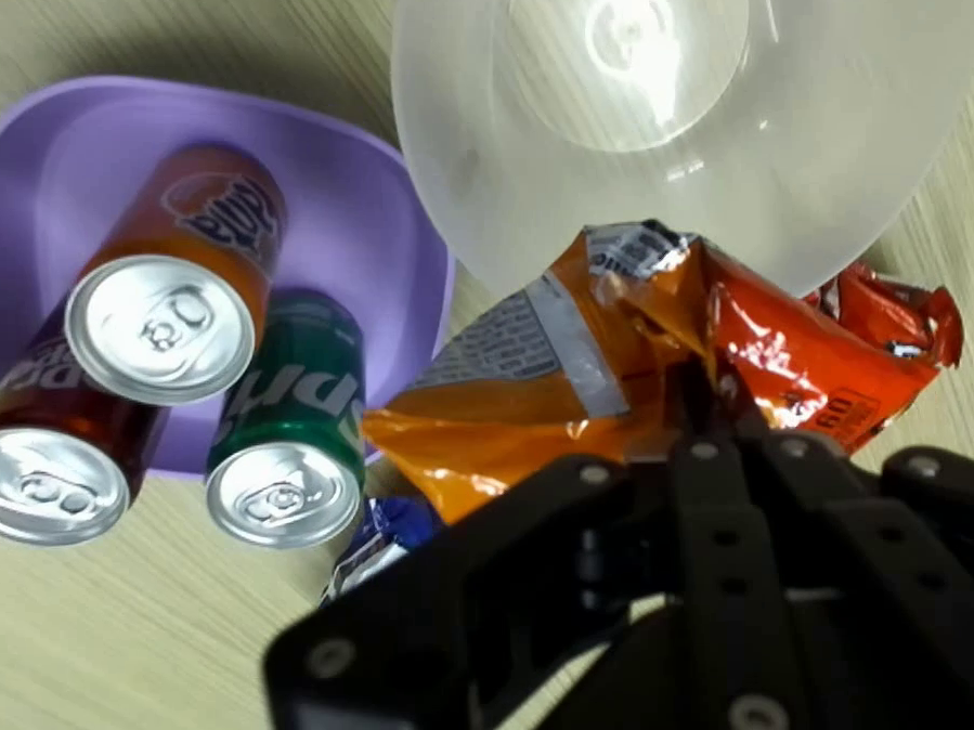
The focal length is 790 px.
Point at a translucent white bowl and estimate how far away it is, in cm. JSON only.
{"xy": [705, 89], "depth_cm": 34.8}
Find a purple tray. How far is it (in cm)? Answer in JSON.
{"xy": [69, 154], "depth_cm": 31.7}
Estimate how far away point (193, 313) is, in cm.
25.4
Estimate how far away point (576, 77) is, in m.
0.336
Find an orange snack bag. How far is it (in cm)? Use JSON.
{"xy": [541, 387], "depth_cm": 15.9}
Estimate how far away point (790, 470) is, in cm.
12.3
